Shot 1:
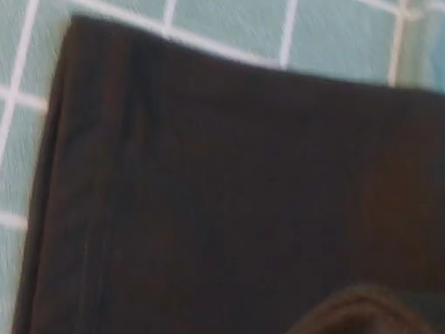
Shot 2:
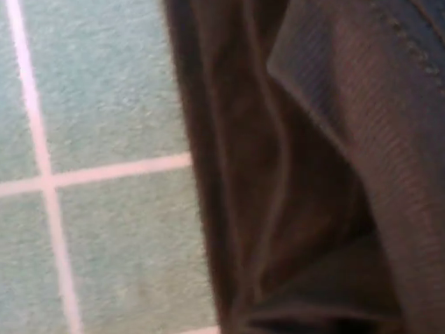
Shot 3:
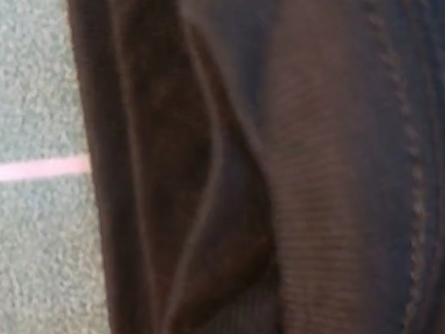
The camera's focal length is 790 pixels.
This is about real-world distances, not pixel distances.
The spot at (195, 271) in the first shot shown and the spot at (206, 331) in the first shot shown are 21 mm apart.
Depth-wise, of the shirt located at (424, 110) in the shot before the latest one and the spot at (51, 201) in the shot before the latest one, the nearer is the shirt located at (424, 110) in the shot before the latest one.
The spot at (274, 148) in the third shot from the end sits 282 mm from the camera.
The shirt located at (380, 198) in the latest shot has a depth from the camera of 95 mm.
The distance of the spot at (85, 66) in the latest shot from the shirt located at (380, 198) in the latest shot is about 43 mm.
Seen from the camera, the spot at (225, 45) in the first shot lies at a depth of 292 mm.
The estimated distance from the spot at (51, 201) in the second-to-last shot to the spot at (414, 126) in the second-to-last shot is 76 mm.
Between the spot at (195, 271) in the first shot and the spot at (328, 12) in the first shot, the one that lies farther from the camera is the spot at (328, 12) in the first shot.
